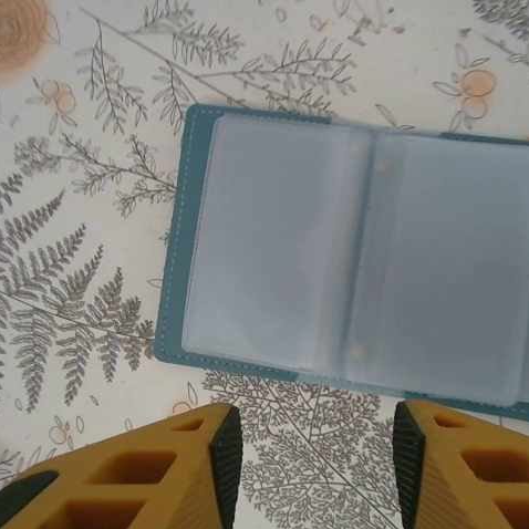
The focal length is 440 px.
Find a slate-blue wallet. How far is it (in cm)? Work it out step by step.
Position in the image: (356, 257)
Edges: (358, 390), (393, 130)
Apparent span = sqrt((393 - 358)**2 + (390 - 130)**2) = 262 px
Real span ~ 10.2 cm
Distance from the camera = focal length * real span / apparent span = 440 * 10.2 / 262 = 17.1 cm
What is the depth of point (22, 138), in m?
0.194
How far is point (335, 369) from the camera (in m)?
0.166
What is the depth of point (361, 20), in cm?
18.0
